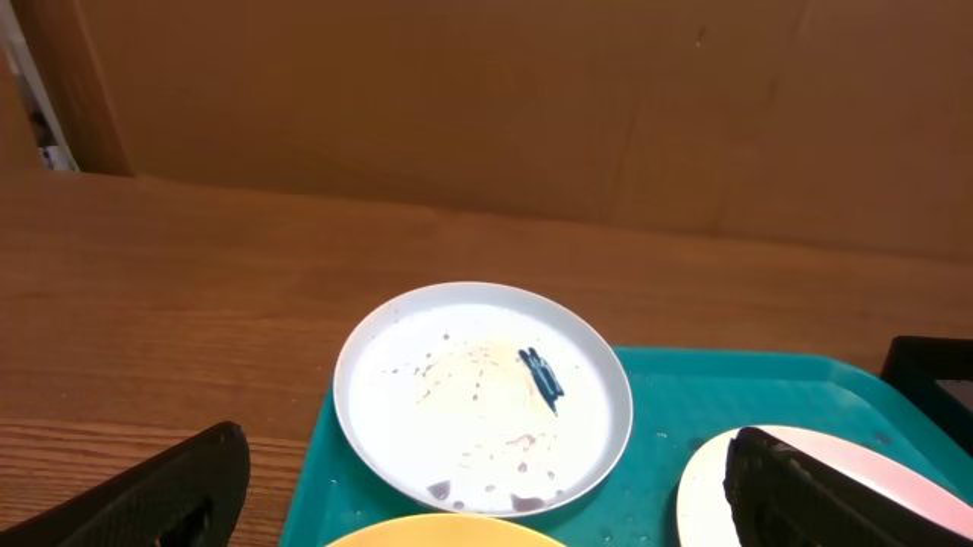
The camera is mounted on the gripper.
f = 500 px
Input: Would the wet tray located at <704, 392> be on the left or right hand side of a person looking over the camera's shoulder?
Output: Right.
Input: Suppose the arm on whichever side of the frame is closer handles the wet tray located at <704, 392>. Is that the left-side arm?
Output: No.
